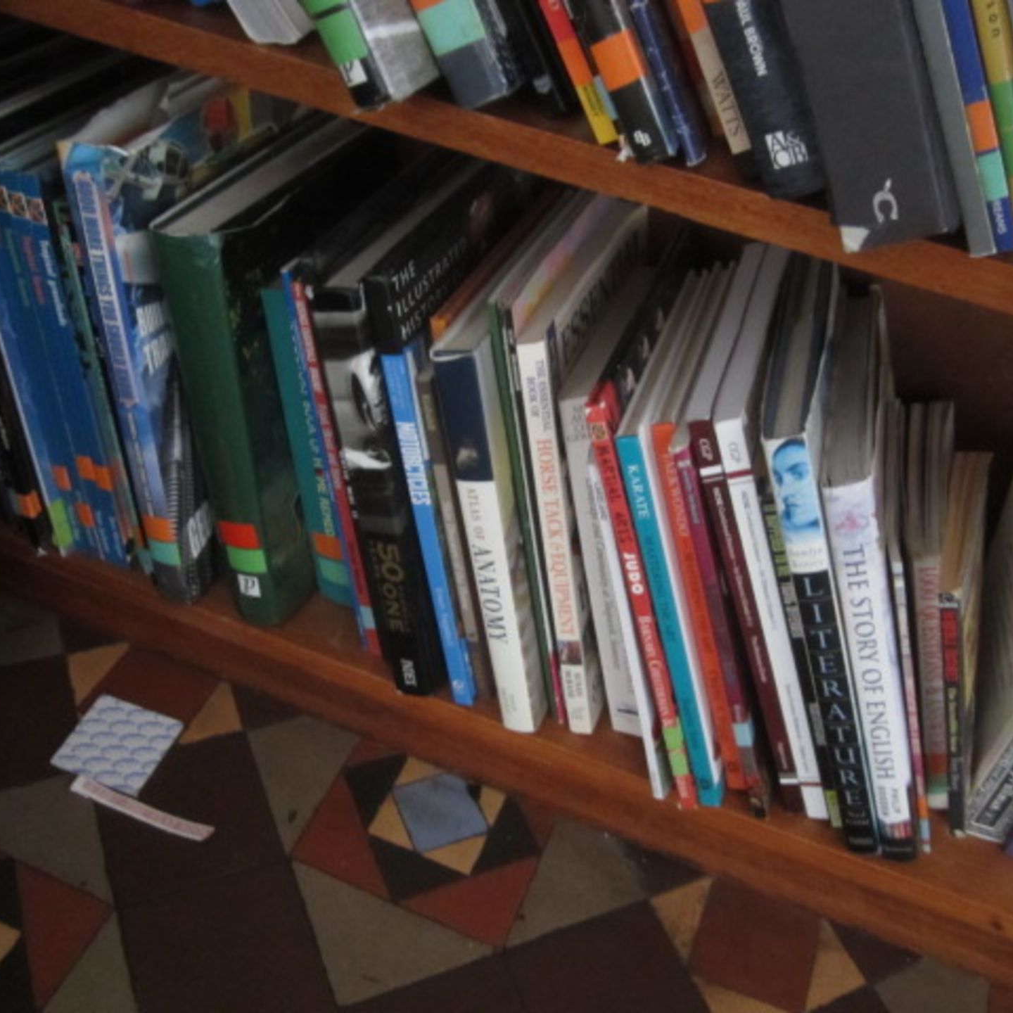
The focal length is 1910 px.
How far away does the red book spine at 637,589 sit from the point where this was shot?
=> ~1106 mm
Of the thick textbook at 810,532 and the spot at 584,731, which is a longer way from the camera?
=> the spot at 584,731
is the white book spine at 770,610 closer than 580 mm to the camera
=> no
